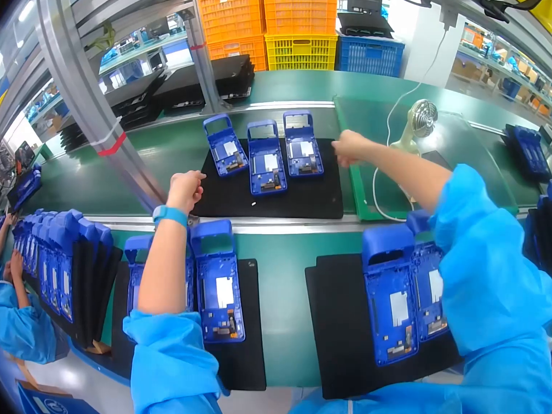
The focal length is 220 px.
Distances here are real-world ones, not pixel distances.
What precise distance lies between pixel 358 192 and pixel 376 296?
245 millimetres

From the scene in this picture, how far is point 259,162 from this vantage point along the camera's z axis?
0.541m

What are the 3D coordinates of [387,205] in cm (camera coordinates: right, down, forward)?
(24.1, -0.3, 44.3)

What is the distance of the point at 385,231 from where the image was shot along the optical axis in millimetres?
293

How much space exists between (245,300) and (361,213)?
0.938 ft

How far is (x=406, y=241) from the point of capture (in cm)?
28.1

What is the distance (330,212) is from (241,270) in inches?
8.55

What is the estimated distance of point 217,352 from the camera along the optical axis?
317 millimetres

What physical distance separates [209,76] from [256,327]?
2.261 feet

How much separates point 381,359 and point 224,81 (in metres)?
0.876

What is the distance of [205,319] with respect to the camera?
348 millimetres

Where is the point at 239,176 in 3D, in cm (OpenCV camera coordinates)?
(-8.6, -7.1, 52.0)

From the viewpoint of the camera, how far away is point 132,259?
416 millimetres

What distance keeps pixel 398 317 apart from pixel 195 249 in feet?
1.255

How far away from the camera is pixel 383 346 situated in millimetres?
267

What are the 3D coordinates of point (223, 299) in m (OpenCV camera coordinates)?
(-0.097, 0.165, 0.369)

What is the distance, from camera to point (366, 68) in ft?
4.283

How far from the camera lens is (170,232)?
0.299 meters
